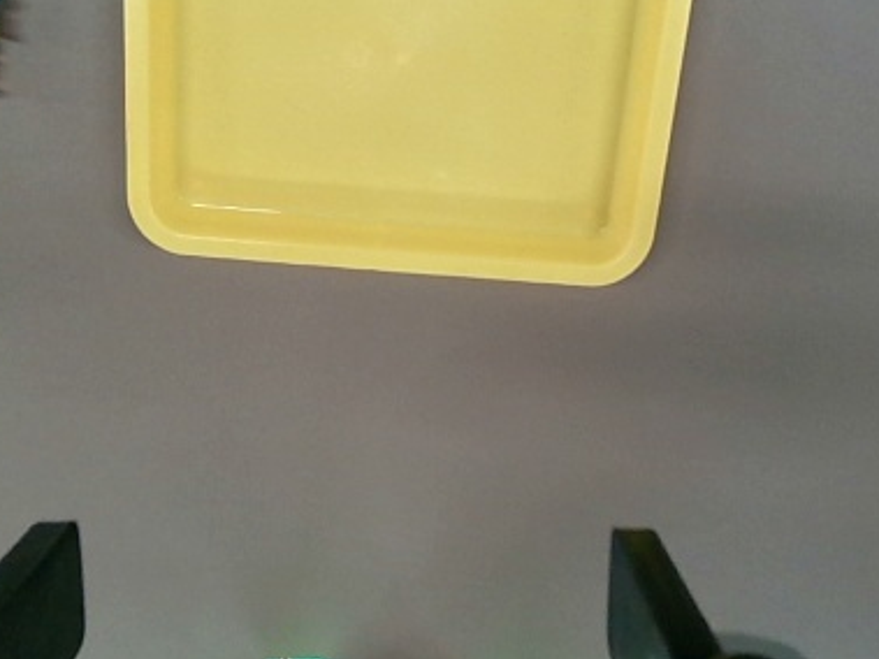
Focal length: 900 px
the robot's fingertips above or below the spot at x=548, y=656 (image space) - above
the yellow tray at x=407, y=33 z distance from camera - 56.0 cm
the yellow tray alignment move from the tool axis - 0.9 cm to the right, 13.0 cm up
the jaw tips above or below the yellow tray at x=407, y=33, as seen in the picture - below
